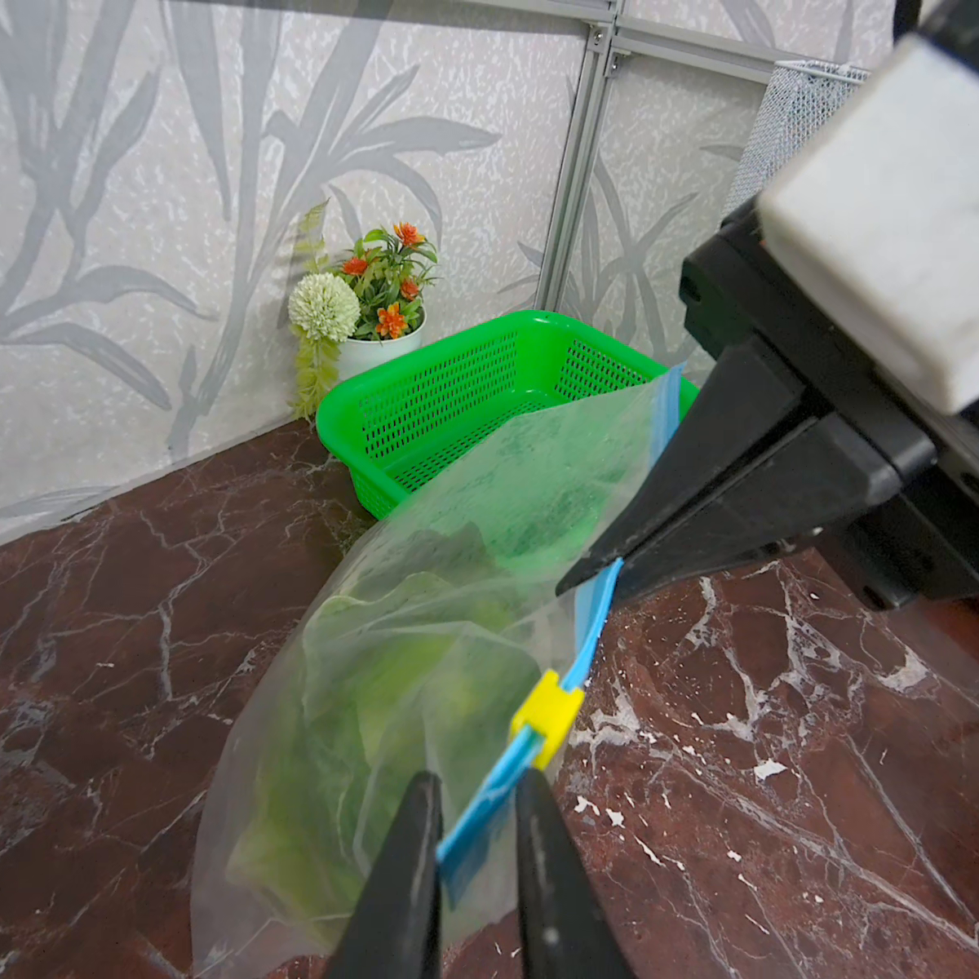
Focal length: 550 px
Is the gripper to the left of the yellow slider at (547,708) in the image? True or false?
true
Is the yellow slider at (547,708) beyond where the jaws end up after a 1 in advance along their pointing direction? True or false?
false
